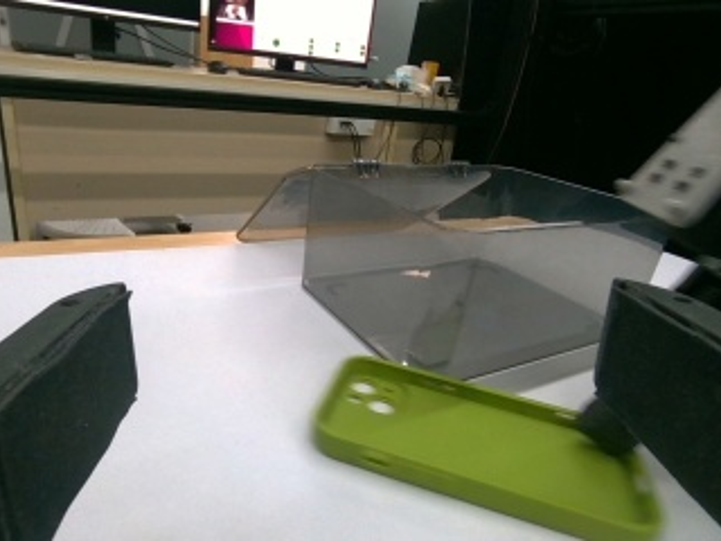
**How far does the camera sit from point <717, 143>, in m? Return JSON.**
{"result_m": 0.213}

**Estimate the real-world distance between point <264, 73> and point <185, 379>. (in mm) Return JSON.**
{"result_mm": 1675}

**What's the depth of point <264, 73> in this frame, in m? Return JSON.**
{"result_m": 1.729}

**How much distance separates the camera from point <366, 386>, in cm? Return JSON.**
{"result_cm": 28.1}

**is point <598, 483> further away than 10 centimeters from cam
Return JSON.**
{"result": true}

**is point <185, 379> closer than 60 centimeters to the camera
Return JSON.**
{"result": true}

